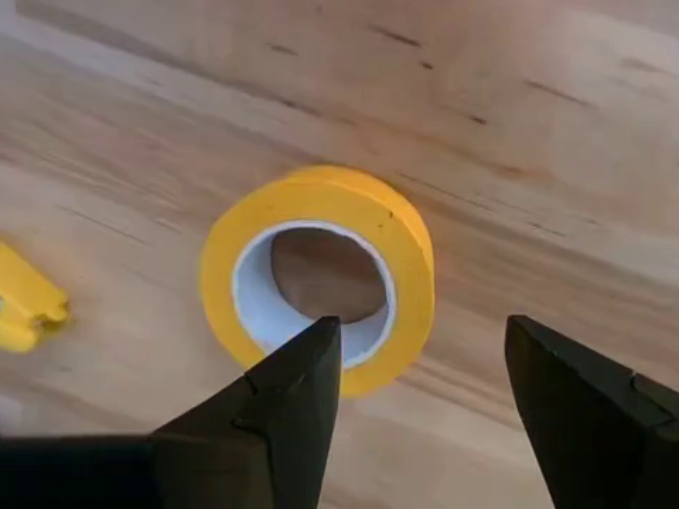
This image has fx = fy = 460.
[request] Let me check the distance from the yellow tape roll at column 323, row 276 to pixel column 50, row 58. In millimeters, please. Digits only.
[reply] 100
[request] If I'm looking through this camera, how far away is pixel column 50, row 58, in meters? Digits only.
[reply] 0.138
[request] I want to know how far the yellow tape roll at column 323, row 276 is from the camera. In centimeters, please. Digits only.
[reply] 14.3
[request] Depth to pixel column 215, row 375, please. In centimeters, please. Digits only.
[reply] 16.3
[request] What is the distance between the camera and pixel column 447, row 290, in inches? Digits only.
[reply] 5.4
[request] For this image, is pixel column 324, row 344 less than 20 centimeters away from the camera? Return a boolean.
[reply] True
